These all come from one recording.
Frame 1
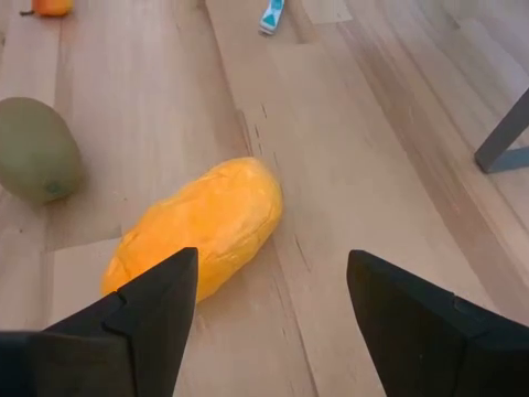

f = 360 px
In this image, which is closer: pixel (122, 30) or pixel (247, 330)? pixel (247, 330)
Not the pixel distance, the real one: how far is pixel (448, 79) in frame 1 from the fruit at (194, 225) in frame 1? 0.258 metres
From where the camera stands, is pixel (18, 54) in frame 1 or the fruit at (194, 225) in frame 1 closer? the fruit at (194, 225) in frame 1
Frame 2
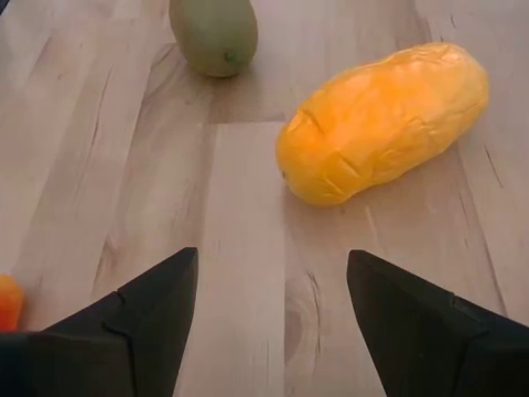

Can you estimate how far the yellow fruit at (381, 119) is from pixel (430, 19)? 0.153 metres
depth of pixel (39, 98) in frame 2 0.236 metres
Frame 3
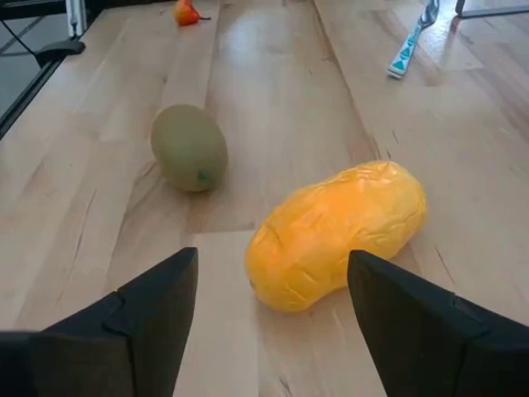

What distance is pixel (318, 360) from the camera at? 0.172 metres
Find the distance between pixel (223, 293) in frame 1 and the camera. 0.202 metres
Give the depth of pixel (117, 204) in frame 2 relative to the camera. 0.189 metres
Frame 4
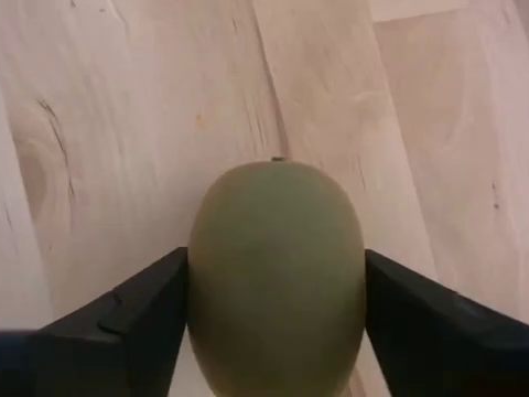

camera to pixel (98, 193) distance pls 0.118 metres
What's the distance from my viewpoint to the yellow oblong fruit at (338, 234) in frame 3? 0.165 metres
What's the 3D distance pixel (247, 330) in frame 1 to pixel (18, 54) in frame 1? 0.303 metres
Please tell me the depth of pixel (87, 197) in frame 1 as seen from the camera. 0.230 metres
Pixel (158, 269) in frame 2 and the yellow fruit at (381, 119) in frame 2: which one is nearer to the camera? pixel (158, 269) in frame 2
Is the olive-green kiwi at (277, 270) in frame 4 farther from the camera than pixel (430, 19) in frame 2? no
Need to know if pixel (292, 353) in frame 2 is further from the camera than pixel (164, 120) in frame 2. no
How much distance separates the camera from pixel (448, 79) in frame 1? 0.307 metres
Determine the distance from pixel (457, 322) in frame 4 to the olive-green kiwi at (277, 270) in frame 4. 0.036 metres
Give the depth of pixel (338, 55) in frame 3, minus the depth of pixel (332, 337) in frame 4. 0.310 metres
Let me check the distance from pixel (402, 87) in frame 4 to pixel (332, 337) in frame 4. 0.105 metres
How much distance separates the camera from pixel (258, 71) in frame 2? 0.235 metres
